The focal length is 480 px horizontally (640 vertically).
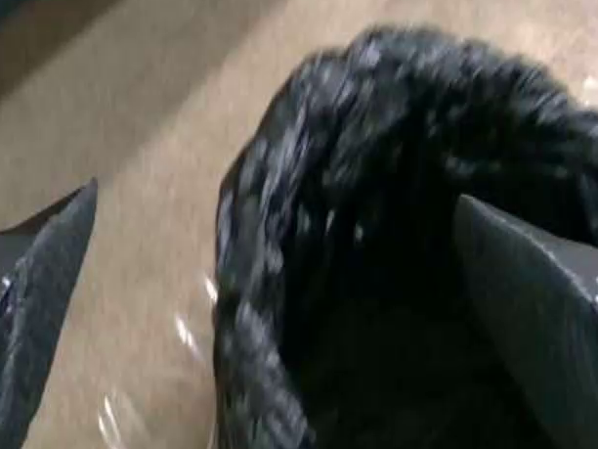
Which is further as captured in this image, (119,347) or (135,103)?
(135,103)

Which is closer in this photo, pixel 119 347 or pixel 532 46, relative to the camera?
pixel 119 347

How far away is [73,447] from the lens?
0.379 metres

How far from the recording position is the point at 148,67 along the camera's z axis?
0.582 m

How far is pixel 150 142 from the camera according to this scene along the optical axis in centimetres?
53.5

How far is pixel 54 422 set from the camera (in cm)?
38.2

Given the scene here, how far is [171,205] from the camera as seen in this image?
508mm

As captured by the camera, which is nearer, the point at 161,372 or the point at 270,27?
the point at 161,372

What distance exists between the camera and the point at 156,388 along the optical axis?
1.385ft

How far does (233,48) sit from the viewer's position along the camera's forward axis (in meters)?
0.645

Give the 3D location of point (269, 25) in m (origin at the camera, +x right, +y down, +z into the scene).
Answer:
(-0.045, -0.216, 0.689)

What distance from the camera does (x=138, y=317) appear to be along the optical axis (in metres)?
0.443

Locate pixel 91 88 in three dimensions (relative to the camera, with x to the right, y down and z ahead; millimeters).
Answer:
(-247, -122, 540)

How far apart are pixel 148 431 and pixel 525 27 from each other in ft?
2.670

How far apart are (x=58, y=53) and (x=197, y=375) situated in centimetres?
34.6

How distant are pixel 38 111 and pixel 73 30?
0.372 ft

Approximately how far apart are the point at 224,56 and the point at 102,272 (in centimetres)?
29.1

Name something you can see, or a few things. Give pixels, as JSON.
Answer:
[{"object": "black bag liner", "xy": [356, 114]}]
